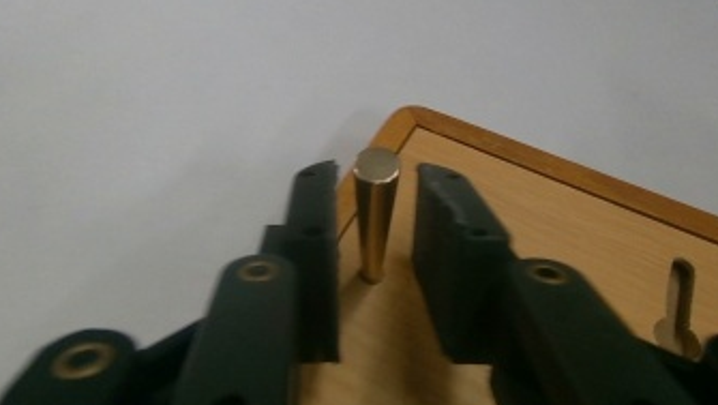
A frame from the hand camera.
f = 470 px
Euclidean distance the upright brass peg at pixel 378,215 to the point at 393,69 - 10cm
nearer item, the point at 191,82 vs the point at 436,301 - The point at 436,301
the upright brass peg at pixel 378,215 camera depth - 10cm
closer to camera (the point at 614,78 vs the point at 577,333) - The point at 577,333
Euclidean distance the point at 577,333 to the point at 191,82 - 13cm
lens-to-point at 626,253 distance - 14cm
